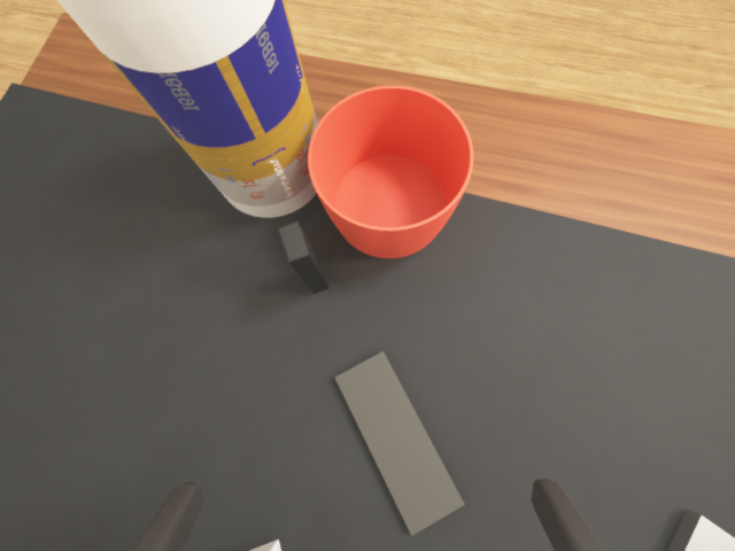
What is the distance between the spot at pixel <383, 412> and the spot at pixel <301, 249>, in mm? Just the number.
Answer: 90
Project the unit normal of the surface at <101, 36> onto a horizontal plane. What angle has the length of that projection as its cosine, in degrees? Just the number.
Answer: 1
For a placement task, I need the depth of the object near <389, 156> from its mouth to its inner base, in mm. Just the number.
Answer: 48
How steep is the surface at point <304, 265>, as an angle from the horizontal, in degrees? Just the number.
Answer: 90
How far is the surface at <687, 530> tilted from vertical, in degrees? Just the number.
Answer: 1
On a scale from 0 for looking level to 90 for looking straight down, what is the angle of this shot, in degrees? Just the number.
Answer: 74
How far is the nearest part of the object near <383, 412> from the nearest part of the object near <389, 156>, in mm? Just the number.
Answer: 50
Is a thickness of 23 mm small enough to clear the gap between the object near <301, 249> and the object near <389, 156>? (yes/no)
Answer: no
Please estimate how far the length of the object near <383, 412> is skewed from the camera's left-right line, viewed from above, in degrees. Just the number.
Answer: 62
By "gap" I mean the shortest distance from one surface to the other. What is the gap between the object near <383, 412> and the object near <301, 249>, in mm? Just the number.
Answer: 43
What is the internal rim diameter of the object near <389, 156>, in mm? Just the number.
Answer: 71
